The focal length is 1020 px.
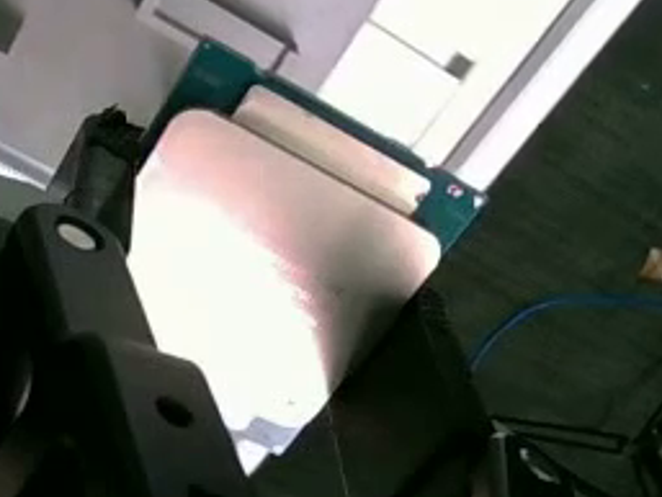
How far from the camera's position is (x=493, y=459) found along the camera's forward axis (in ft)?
0.41

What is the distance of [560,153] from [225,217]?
4.055 ft

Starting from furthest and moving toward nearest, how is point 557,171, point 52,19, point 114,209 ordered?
point 557,171, point 52,19, point 114,209

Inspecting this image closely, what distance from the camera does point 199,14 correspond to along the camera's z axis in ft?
1.18

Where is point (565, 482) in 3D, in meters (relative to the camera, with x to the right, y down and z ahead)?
(0.027, 0.028, 0.124)

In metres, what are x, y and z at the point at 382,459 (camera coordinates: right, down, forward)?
(0.007, 0.029, 0.144)

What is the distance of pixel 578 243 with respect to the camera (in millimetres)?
1411

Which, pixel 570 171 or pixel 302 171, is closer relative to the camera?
pixel 302 171

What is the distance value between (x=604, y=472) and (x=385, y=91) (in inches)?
48.55

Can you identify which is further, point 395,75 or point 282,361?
point 395,75

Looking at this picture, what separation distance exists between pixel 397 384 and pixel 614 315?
54.11 inches

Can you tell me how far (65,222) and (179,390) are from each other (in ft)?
0.11

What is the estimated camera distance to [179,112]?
0.15 meters

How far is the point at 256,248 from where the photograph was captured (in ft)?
0.51

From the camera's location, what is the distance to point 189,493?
0.08 metres

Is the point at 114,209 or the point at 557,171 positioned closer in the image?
the point at 114,209

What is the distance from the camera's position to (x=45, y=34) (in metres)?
0.36

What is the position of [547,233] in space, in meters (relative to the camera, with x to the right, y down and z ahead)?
(0.277, -0.018, 1.399)

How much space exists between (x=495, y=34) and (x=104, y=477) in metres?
0.34

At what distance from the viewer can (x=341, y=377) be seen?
0.526 feet

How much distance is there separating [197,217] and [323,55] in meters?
0.24

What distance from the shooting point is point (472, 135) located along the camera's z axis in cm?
41.2

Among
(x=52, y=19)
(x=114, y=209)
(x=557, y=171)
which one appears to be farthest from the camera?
(x=557, y=171)
